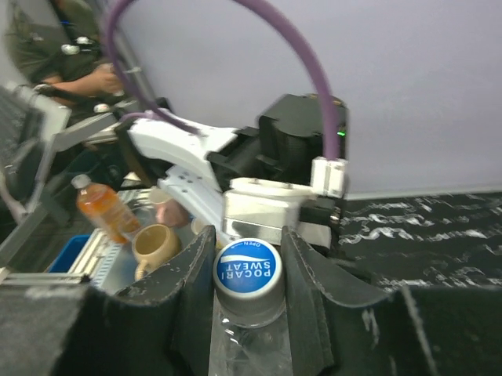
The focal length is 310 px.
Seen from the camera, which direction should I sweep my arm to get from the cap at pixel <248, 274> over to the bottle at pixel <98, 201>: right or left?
left

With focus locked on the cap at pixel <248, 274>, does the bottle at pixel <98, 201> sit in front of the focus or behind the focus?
behind the focus

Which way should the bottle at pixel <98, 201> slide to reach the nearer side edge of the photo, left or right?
left

